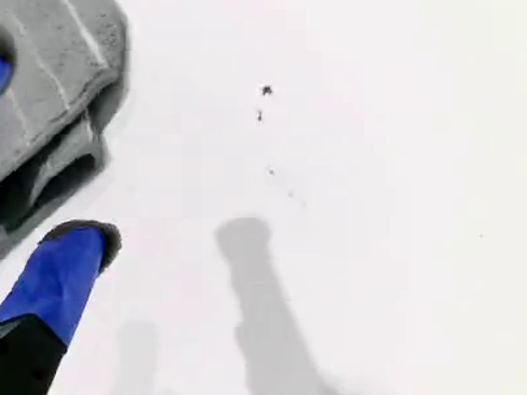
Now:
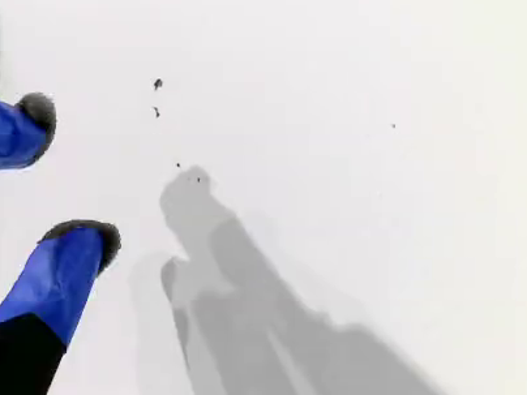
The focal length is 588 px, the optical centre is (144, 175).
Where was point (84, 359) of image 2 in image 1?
[137, 289]
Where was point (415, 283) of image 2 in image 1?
[471, 352]
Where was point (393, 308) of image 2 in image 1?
[448, 361]
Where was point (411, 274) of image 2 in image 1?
[471, 346]
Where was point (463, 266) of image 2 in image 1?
[512, 356]
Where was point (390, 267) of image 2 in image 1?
[456, 335]
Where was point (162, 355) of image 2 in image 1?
[225, 316]
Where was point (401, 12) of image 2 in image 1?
out of view
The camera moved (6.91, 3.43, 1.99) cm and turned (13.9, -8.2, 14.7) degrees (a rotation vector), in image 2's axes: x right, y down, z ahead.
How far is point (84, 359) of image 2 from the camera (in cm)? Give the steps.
In image 1: (137, 289)
Lens distortion: small
Corrected for the turn = (137, 289) rotated by (-13.9, 8.2, -14.7) degrees = (276, 435)
Shift in x = 276 − 84 = 192 px
Pixels from centre = 276 − 144 = 132 px
Depth = (focal length × move right − pixels from centre × move ahead) ÷ shift = (588 × 6.91 − 132 × 1.99) ÷ 192 = (4063.08 − 262.68) ÷ 192 = 3800.4 ÷ 192 = 19.8 cm
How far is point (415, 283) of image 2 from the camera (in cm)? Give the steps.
In image 1: (471, 352)
Lens distortion: small
Corrected for the turn = (471, 352) rotated by (-13.9, 8.2, -14.7) degrees = (696, 427)
Shift in x = 696 − 415 = 281 px
Pixels from centre = 696 − 144 = 552 px
Depth = (focal length × move right − pixels from centre × move ahead) ÷ shift = (588 × 6.91 − 552 × 1.99) ÷ 281 = (4063.08 − 1098.48) ÷ 281 = 2964.6 ÷ 281 = 10.6 cm
